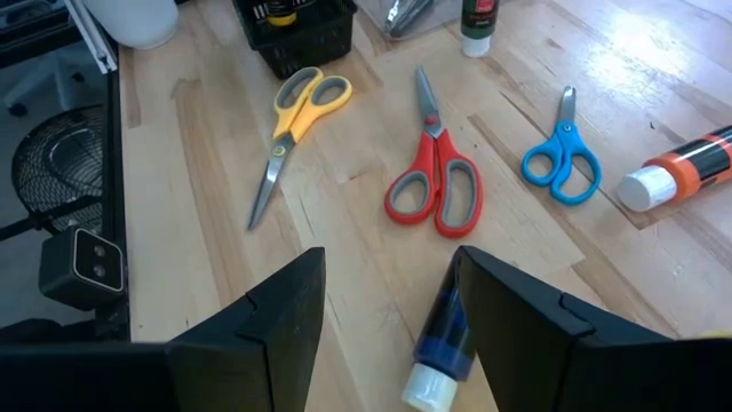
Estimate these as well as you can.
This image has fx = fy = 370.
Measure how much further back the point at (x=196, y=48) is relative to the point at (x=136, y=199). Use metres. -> 0.123 meters.
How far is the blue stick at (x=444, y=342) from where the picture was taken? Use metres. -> It's roughly 0.209 meters from the lens.
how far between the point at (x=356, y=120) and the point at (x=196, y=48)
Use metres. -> It comes to 0.258 meters.
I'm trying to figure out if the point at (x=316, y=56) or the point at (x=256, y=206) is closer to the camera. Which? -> The point at (x=256, y=206) sits closer.
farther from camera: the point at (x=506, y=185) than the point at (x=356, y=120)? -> No
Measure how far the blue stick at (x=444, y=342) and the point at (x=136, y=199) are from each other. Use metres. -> Close to 0.299 meters.
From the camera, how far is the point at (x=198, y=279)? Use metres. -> 0.288 meters.
